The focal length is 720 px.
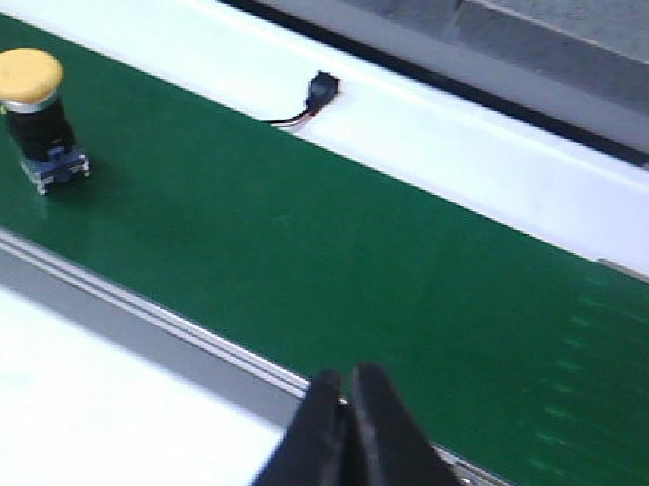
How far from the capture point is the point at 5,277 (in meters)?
0.47

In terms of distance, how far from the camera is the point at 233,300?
1.256 ft

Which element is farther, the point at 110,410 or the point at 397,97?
the point at 397,97

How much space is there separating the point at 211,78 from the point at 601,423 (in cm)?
39.7

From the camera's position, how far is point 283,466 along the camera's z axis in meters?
0.08

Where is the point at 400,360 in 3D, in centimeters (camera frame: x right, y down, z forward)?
(3.9, 6.0, 36.9)

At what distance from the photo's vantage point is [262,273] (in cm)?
39.4

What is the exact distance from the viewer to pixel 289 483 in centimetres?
8.0

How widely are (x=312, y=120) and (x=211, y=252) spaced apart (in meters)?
0.20

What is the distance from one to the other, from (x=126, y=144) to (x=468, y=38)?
27.3 cm

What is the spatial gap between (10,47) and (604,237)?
0.43 m

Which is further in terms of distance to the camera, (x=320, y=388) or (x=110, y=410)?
(x=110, y=410)

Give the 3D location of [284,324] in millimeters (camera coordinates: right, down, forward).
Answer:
(-21, 42, 377)

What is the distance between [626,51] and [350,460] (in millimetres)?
486

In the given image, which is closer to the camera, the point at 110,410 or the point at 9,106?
the point at 9,106

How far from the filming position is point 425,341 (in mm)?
377

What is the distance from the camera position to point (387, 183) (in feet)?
1.44

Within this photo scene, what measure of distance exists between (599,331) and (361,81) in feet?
1.00

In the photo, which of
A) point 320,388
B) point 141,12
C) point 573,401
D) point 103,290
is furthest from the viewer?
point 141,12

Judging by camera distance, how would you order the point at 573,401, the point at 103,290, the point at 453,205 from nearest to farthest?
the point at 573,401 < the point at 103,290 < the point at 453,205

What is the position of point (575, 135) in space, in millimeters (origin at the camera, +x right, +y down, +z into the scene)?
(204, -88, 583)

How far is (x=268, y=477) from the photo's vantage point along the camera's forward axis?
82 millimetres

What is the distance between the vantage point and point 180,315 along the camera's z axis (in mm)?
376
